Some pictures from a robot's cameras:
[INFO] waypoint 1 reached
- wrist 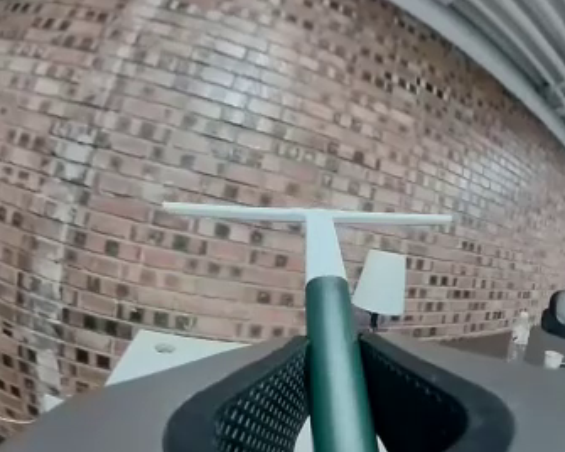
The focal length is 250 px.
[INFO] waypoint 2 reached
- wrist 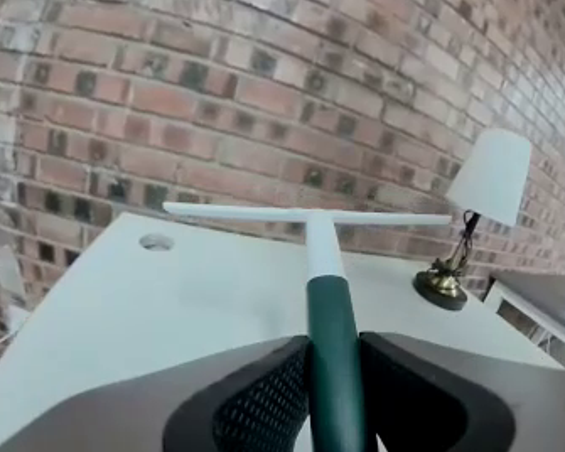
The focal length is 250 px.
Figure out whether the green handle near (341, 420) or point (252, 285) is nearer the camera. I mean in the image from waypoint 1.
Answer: the green handle near (341, 420)
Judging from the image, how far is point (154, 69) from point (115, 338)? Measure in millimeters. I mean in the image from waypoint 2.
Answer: 422 millimetres
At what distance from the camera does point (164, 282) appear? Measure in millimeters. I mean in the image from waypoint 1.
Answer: 757 millimetres
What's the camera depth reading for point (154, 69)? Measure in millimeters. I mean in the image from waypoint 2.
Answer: 399 millimetres
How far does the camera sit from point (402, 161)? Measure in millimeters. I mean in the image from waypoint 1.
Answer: 940 millimetres
